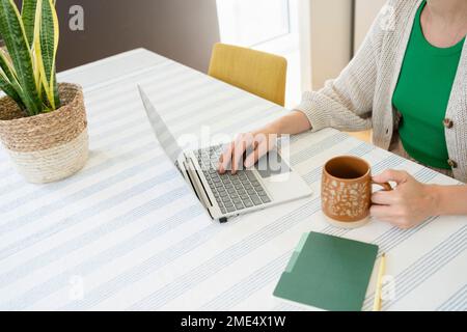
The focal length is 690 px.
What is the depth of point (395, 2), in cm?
136.7
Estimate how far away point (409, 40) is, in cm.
136.4
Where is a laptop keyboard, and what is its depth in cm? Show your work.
Position in the image: (230, 184)
Opposite edges: (196, 154), (255, 205)
Apparent span = sqrt((255 - 196)^2 + (205 - 154)^2) = 78 px
Actual span: about 13.7 cm
Distance from the camera = focal length * actual span / apparent span = 690 * 13.7 / 78 = 121.2 cm
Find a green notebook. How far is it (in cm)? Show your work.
Position in the image: (328, 273)
Opposite edges: (277, 284), (374, 264)
Apparent span = sqrt((374 - 277)^2 + (284 - 264)^2) = 99 px
Actual span: about 14.5 cm
Distance from the camera = focal length * actual span / apparent span = 690 * 14.5 / 99 = 101.1 cm
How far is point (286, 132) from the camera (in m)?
1.338
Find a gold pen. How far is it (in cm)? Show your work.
Position in the image: (379, 284)
Opposite edges: (376, 310), (384, 253)
Apparent span = sqrt((384 - 376)^2 + (310 - 253)^2) = 58 px
Actual span: about 8.0 cm
Distance from the camera = focal length * actual span / apparent span = 690 * 8.0 / 58 = 95.2 cm
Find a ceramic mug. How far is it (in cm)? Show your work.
Position in the image: (348, 191)
Opposite edges: (347, 227), (348, 156)
Apparent span = sqrt((348 - 347)^2 + (227 - 156)^2) = 71 px
Actual span: about 11.0 cm
Distance from the camera = focal length * actual span / apparent span = 690 * 11.0 / 71 = 106.9 cm
